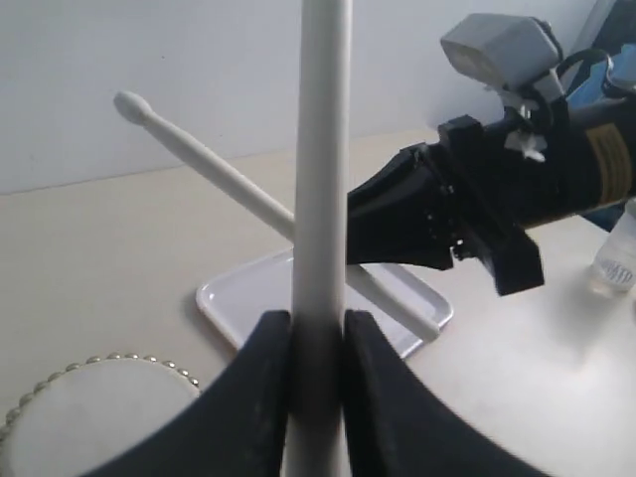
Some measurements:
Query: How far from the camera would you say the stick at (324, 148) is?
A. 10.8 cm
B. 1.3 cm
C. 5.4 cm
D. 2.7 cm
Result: A
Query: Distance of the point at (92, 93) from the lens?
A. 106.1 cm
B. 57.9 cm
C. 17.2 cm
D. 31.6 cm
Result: B
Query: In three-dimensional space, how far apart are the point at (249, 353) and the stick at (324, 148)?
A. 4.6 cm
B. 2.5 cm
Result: A
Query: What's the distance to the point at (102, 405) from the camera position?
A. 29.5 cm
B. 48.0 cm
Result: A
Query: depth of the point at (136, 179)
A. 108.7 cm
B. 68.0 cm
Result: B
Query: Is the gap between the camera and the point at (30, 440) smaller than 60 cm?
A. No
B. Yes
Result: B
